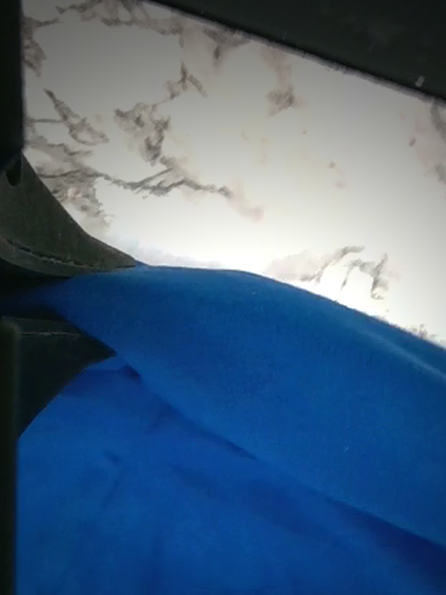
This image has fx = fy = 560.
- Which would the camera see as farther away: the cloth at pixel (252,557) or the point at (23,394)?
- The cloth at pixel (252,557).
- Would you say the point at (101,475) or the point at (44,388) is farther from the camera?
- The point at (101,475).
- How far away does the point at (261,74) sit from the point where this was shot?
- Roughly 21.9 centimeters.
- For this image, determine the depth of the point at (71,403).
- Roughly 19.6 centimeters.
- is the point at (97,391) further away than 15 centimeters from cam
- Yes.
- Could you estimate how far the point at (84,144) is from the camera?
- Roughly 21.6 centimeters.
